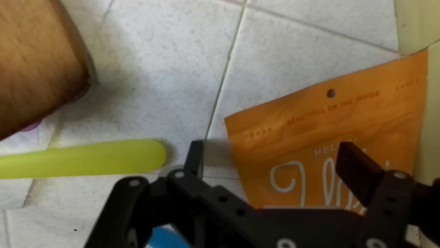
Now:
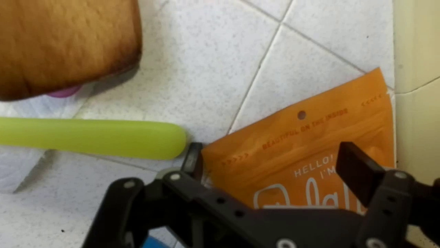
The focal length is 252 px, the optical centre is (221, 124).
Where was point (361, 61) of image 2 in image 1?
[351, 28]
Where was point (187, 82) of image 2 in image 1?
[152, 88]
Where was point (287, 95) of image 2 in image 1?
[266, 81]
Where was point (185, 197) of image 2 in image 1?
on the gripper
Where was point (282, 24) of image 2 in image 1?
[246, 6]
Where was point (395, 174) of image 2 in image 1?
on the gripper
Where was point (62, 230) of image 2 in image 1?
[75, 230]
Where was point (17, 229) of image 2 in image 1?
[36, 233]
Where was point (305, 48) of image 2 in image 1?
[279, 28]
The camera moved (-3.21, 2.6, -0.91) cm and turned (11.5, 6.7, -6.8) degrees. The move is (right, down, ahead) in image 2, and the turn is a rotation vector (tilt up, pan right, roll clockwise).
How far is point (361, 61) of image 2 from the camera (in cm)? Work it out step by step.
Same point in image 1: (351, 28)
Lens distortion: small
Corrected for the turn = (351, 28) rotated by (-11.5, -6.7, 6.8) degrees = (317, 98)
Disparity in x = 317 - 361 = -44 px
Pixels from centre = 317 - 221 = 96 px
Depth = (focal length × move right - pixels from centre × move ahead) / disparity = (252 × (-3.21) - 96 × (-0.91)) / (-44) = (-808.92 - (-87.36)) / (-44) = -721.56 / (-44) = 16.4 cm
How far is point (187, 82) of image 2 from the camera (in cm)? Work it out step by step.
Same point in image 1: (152, 88)
Lens distortion: small
Corrected for the turn = (152, 88) rotated by (-11.5, -6.7, 6.8) degrees = (122, 128)
Disparity in x = 122 - 187 = -65 px
Pixels from centre = 122 - 221 = -99 px
Depth = (focal length × move right - pixels from centre × move ahead) / disparity = (252 × (-3.21) - (-99) × (-0.91)) / (-65) = (-808.92 - 90.09) / (-65) = -899.01 / (-65) = 13.8 cm
